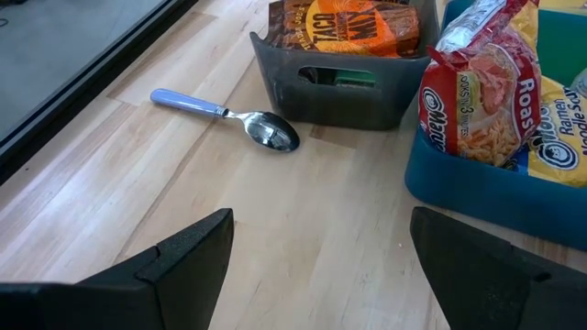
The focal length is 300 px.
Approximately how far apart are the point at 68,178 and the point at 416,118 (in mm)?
312

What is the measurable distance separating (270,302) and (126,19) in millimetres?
2197

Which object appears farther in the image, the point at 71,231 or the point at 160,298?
the point at 71,231

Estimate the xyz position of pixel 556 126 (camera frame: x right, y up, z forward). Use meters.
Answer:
(0.175, 0.028, 0.197)

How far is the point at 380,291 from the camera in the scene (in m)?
0.19

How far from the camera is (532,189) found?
6.84 inches

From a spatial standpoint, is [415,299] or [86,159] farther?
[86,159]

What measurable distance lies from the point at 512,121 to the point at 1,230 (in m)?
0.36

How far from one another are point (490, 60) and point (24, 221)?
0.34 meters

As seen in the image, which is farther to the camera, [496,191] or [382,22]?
[382,22]

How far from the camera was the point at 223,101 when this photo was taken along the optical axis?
29.7 cm

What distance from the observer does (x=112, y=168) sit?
25.7 centimetres

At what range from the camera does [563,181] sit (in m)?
0.17

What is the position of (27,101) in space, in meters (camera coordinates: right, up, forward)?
(-1.335, 0.332, 1.463)

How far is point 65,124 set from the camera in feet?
0.94

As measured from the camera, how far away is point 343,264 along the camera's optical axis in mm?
204

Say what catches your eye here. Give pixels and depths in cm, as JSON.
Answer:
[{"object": "orange packet", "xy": [353, 22], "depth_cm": 24.6}, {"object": "blue-handled spoon", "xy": [229, 115], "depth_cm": 26.9}]

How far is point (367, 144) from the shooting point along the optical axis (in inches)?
10.23
